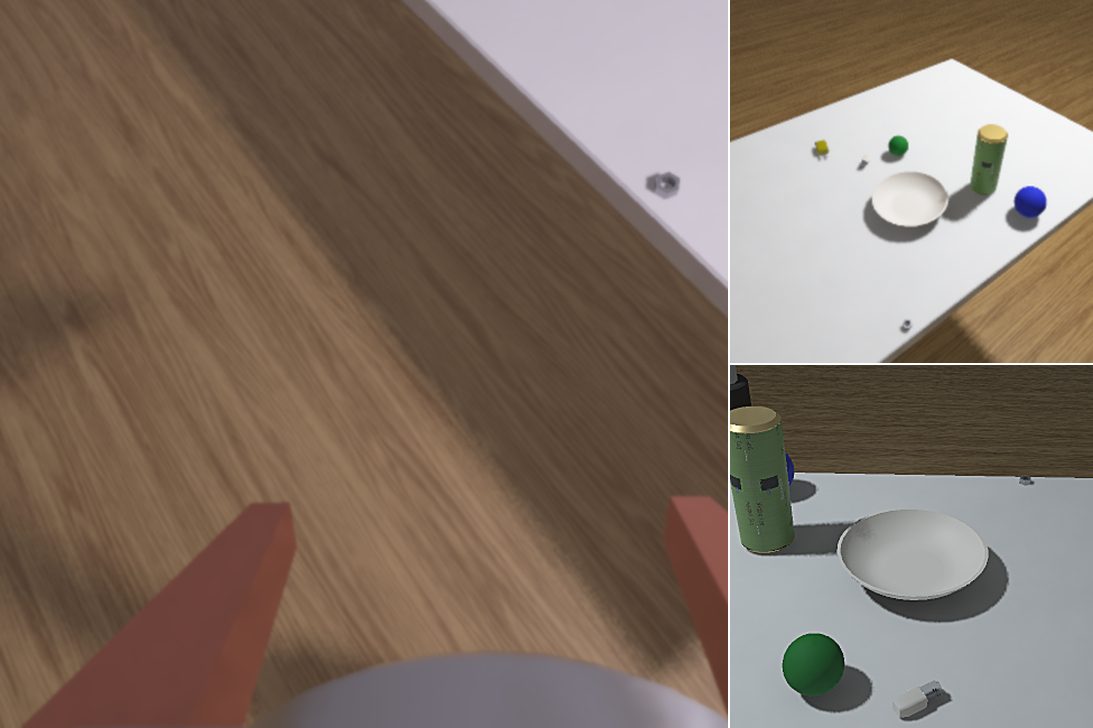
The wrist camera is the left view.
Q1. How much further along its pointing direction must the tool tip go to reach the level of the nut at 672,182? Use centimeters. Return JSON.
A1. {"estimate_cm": 27.8}

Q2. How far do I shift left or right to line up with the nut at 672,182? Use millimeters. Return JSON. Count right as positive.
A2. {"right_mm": 118}

